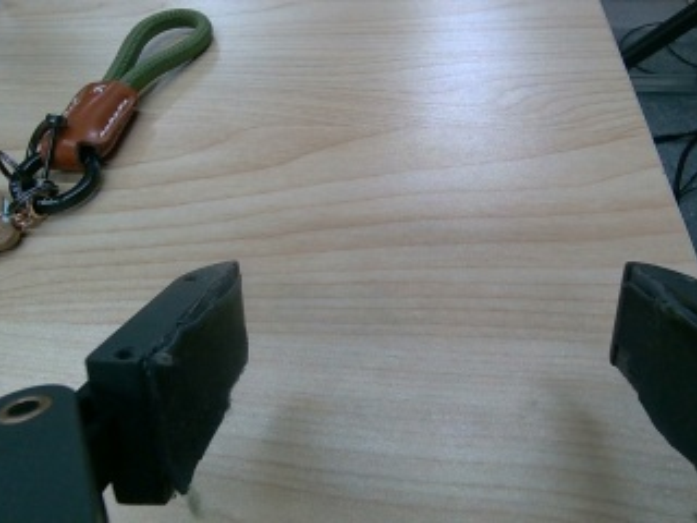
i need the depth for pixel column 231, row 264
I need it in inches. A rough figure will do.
4 inches
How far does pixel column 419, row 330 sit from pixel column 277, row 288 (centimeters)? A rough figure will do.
4 centimeters
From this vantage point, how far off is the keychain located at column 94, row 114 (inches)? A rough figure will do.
7 inches
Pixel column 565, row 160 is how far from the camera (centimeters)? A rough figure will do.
15 centimeters
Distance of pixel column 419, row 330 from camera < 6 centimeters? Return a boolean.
false
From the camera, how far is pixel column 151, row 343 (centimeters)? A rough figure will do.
7 centimeters
